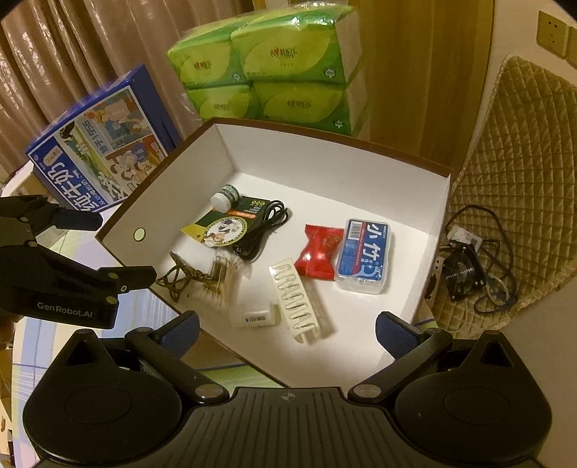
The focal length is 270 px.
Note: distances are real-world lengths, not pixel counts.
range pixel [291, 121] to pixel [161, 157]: 0.252 m
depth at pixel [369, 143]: 0.274 m
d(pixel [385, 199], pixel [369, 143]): 0.085 m
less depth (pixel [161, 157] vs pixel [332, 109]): Pixel [332, 109]
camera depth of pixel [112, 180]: 0.444 m
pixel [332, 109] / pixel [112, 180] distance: 0.431 m
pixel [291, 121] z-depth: 0.352 m
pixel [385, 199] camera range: 0.330 m
